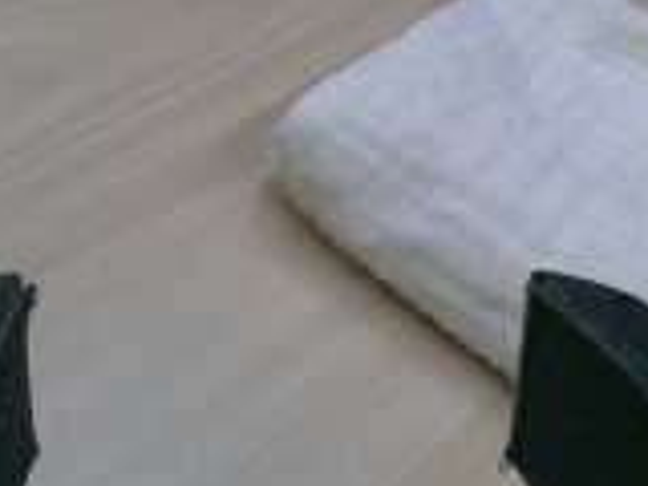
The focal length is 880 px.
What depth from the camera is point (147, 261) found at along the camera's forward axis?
199 mm

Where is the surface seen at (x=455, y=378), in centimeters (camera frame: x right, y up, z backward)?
(2.9, -3.1, -20.6)

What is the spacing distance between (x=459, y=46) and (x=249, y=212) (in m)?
0.071

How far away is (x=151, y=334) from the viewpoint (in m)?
0.187

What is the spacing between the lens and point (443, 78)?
0.733ft

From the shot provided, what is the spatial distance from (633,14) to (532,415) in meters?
0.213

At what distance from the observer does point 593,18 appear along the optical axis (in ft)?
0.922

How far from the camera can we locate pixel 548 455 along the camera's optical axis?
0.311 ft

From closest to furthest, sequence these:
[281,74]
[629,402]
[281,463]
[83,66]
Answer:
[629,402] < [281,463] < [83,66] < [281,74]

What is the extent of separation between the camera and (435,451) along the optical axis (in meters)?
0.192

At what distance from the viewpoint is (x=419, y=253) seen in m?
0.208

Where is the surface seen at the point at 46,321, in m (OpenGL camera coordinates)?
(-0.059, -0.017, -0.181)

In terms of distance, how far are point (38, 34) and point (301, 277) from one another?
10.2cm

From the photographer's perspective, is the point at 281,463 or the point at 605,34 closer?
the point at 281,463

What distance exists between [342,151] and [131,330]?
0.206ft

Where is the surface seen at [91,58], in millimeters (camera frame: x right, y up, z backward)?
(-64, 51, -236)

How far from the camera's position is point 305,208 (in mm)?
212

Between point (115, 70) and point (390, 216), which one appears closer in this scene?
point (390, 216)

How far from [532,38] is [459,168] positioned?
82mm

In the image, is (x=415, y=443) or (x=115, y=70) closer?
(x=415, y=443)

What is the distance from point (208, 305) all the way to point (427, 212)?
54 mm

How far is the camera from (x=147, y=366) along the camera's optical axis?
0.182 meters

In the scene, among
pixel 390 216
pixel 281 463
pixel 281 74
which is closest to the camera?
pixel 281 463
